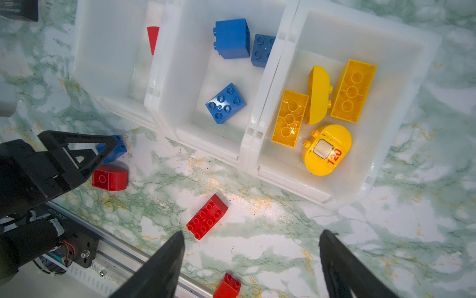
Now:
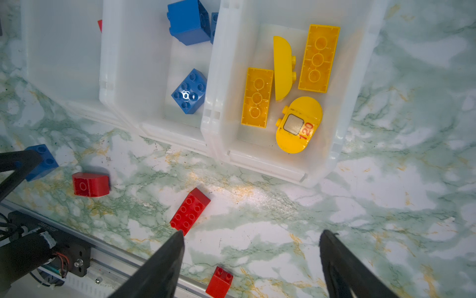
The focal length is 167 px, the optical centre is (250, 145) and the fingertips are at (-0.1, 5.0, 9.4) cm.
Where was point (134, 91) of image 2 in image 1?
[175, 98]
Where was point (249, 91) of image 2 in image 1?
[282, 111]
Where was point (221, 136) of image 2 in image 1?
[258, 154]
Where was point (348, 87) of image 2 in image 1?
[387, 125]
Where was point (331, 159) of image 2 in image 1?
[362, 189]
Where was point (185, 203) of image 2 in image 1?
[204, 208]
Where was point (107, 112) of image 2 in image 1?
[143, 113]
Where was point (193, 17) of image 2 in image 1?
[240, 36]
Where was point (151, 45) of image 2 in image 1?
[195, 56]
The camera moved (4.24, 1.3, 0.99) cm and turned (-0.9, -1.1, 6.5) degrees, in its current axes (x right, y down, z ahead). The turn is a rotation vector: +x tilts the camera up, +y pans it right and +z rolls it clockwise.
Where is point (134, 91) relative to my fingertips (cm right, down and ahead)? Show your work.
Match in image 1: (175, 98)
Lens distortion: small
Corrected for the turn = (175, 98) rotated by (0.9, 1.1, -6.5) degrees = (174, 104)
Shift in x = 174 − 134 = 40 px
Pixels from centre = 174 − 250 = -76 px
Depth = (focal length × move right − pixels from centre × move ahead) ÷ shift = (167 × 4.24 − (-76) × 0.99) ÷ 40 = (708.08 − (-75.24)) ÷ 40 = 783.32 ÷ 40 = 19.6 cm
Right of the camera ≈ -13.7 cm
Down from the camera ≈ -6.0 cm
From the fingertips = (right, down, depth) − fingertips = (-13.7, -6.0, 19.6) − (-0.1, 5.0, 9.4) = (-13.6, -11.0, 10.2) cm
If I closed now, would that point be between the fingertips? no
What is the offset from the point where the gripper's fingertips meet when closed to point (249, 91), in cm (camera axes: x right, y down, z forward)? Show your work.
Match in image 1: (282, 111)
Lens distortion: small
Corrected for the turn = (282, 111) rotated by (0.9, 1.1, -6.5) degrees = (281, 105)
Shift in x = 281 − 249 = 32 px
Pixels from centre = 281 − 250 = 31 px
Depth = (focal length × move right − pixels from centre × move ahead) ÷ shift = (167 × 4.24 − 31 × 0.99) ÷ 32 = (708.08 − 30.69) ÷ 32 = 677.39 ÷ 32 = 21.2 cm
Right of the camera ≈ -0.2 cm
Down from the camera ≈ -6.4 cm
From the fingertips = (right, down, depth) − fingertips = (-0.2, -6.4, 21.2) − (-0.1, 5.0, 9.4) = (-0.1, -11.4, 11.8) cm
If I closed now, would that point be between the fingertips? no
